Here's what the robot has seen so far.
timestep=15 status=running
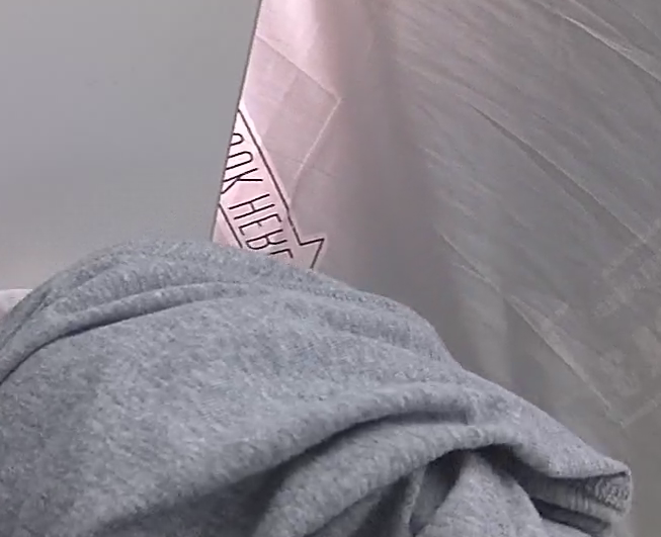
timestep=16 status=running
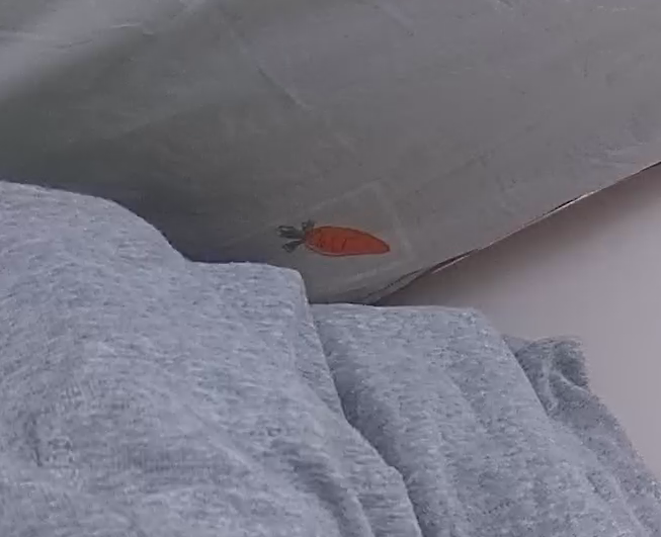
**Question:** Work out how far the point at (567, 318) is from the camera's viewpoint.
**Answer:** Approx. 49.4 cm

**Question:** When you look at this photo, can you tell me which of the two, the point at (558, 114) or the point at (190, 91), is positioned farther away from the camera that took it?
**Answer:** The point at (558, 114)

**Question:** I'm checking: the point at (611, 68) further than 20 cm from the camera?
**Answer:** Yes

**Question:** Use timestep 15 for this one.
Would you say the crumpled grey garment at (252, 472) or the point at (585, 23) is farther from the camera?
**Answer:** The point at (585, 23)

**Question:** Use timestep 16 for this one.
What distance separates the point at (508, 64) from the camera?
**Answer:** Approx. 38.3 cm

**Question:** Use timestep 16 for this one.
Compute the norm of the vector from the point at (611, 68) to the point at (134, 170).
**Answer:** Approx. 26.4 cm

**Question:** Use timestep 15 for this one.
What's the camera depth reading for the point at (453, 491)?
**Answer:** Approx. 13.2 cm

